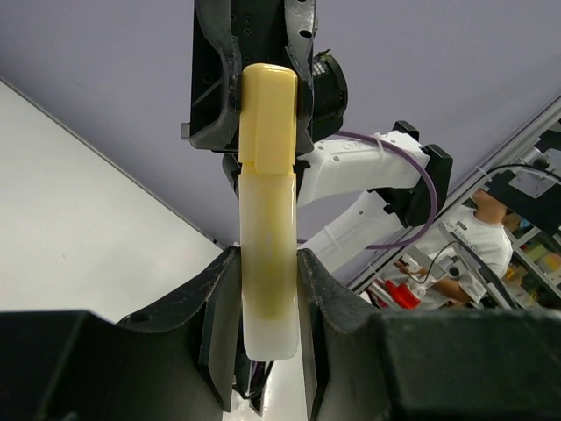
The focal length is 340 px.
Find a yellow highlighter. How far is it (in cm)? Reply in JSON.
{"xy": [269, 87], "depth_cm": 13.1}
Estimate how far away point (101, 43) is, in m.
0.683
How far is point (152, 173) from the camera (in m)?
0.781
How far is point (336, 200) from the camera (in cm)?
82.2
